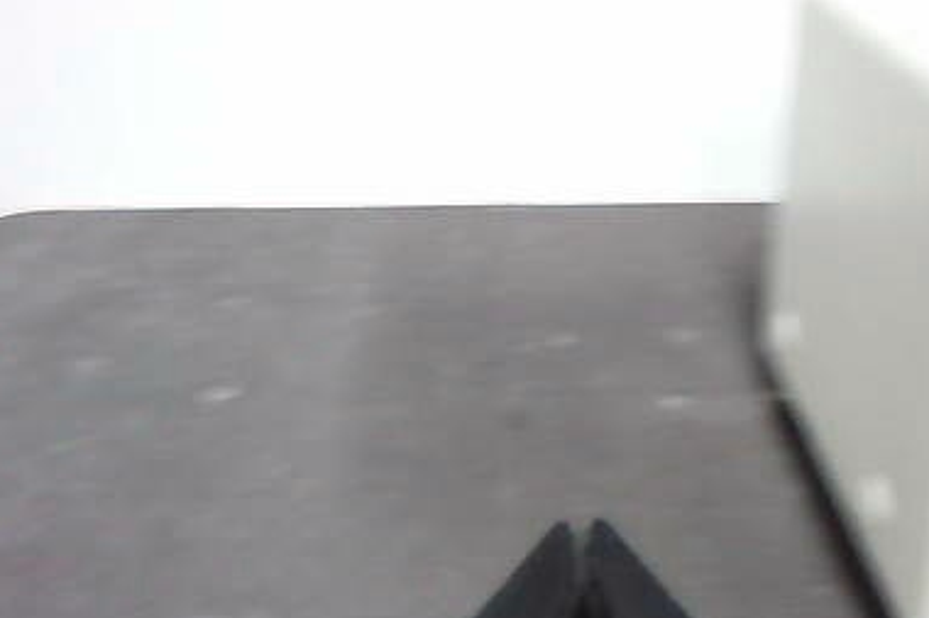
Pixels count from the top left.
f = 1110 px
Measured sideways from the fingers, the position of the oven at (908, 333) is 100 millimeters right.
Only counting the approach direction, the oven at (908, 333) is forward of the fingertip plane by 212 millimeters.
